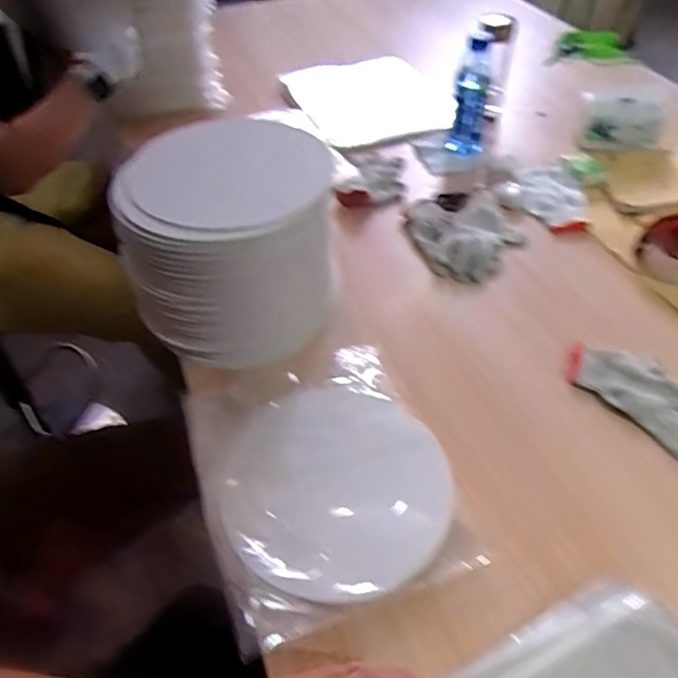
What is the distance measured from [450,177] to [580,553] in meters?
0.712

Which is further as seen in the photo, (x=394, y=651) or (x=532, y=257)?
(x=532, y=257)

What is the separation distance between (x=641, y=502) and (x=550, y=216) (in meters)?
0.503

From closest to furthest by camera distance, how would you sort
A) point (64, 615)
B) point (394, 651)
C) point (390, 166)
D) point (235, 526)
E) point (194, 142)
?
point (394, 651), point (235, 526), point (194, 142), point (390, 166), point (64, 615)

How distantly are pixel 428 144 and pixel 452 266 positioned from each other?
15.22 inches

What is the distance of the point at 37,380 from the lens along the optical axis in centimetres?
163.6

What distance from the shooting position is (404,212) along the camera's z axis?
0.977 meters

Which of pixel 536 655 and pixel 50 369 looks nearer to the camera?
pixel 536 655

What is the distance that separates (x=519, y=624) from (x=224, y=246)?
0.480m

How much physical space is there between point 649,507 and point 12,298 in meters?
1.011

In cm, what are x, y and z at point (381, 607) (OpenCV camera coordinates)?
(3.9, 24.6, 53.9)

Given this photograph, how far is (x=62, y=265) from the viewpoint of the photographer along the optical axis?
1.012 m

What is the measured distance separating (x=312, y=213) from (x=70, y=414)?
1.395m

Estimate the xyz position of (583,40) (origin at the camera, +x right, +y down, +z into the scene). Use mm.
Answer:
(594, -723, 1422)

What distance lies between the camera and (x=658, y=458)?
0.669 metres

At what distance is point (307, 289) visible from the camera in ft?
2.353

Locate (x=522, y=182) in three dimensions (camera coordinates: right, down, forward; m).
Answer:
(0.331, -0.282, 1.056)

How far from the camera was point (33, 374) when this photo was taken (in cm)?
161.2

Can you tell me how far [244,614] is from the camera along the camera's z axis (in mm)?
529

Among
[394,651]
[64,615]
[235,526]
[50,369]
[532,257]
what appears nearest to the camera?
[394,651]

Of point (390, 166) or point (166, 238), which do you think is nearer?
point (166, 238)

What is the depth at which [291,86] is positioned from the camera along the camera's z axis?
130.2 cm

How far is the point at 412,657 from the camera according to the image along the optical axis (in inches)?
20.56
